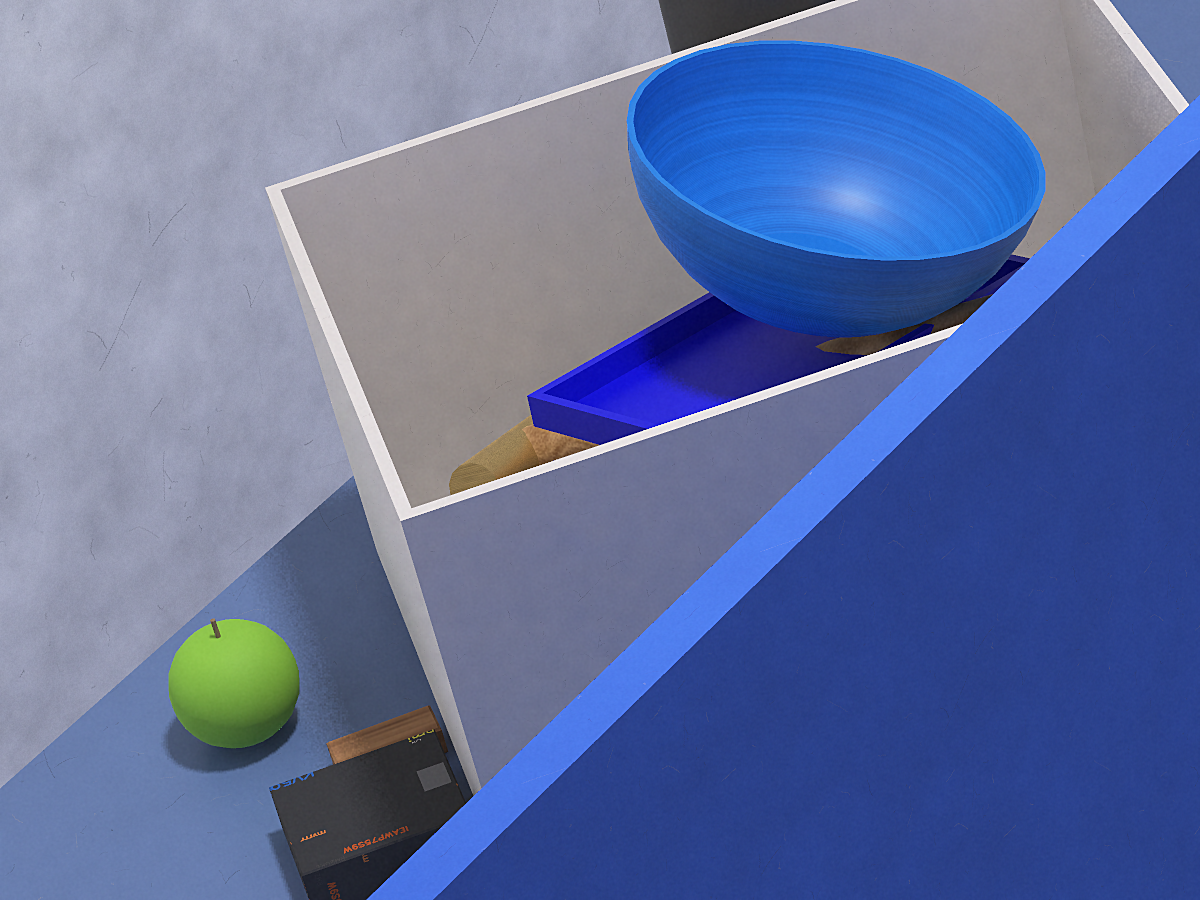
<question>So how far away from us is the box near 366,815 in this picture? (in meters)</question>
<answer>2.19</answer>
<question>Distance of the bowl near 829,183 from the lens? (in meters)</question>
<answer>2.26</answer>
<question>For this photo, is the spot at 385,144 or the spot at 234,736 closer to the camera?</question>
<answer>spot at 234,736</answer>
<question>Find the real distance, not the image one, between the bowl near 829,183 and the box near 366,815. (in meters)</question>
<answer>0.37</answer>
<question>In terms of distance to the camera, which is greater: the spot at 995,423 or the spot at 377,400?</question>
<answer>spot at 377,400</answer>
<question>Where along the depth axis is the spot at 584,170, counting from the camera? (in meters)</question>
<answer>2.32</answer>
